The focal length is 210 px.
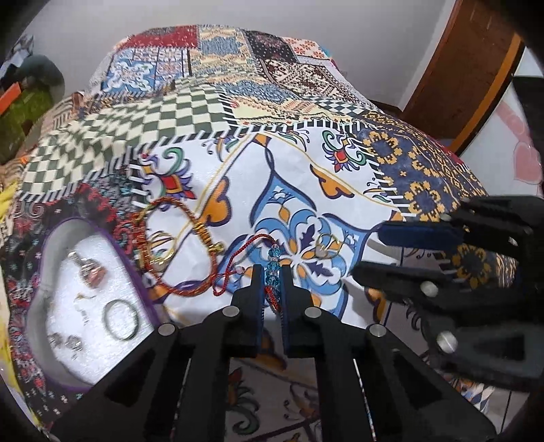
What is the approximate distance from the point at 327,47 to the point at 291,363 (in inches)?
68.07

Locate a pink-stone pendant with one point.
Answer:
(90, 268)

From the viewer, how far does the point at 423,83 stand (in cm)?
125.6

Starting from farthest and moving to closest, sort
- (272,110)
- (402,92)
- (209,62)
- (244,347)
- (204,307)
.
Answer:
(402,92)
(209,62)
(272,110)
(204,307)
(244,347)

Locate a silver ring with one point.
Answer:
[121, 320]

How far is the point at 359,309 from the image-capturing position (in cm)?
12.0

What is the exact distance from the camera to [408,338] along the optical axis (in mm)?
98

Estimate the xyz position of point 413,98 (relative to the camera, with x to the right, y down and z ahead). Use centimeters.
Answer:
(137.7, -118.3, 143.9)

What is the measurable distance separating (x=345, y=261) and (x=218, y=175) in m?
0.105

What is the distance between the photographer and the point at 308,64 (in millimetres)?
492

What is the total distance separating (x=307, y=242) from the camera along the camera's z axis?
140 mm

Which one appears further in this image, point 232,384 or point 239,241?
point 239,241

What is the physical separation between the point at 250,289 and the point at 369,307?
8.2 centimetres

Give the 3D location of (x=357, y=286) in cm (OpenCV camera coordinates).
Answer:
(5.7, 4.6, 12.9)

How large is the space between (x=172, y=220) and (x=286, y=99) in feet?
0.609

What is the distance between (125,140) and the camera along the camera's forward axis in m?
0.130

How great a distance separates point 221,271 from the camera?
0.120 m

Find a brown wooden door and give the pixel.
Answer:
(469, 64)

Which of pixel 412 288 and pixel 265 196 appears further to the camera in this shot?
pixel 265 196

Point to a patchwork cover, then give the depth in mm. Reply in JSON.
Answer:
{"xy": [306, 190], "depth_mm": 148}

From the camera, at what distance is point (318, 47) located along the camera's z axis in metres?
0.540
